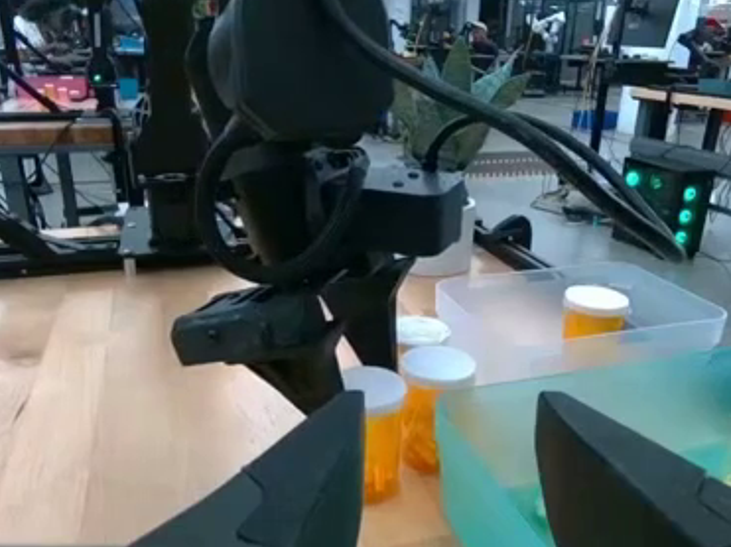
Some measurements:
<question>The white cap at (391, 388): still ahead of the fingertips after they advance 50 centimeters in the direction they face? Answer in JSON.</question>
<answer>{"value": false}</answer>
